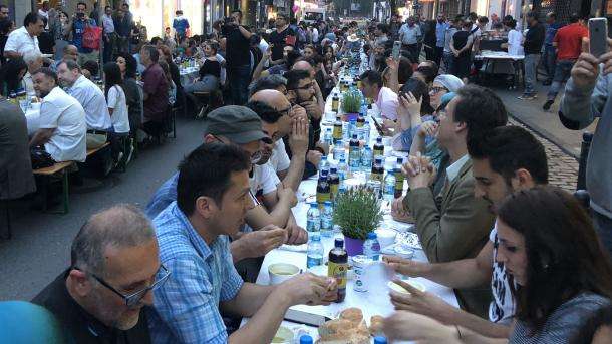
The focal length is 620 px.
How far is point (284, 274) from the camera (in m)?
3.006
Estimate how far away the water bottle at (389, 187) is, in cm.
469.3
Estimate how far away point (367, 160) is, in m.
5.480
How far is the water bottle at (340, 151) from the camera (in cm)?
547.3
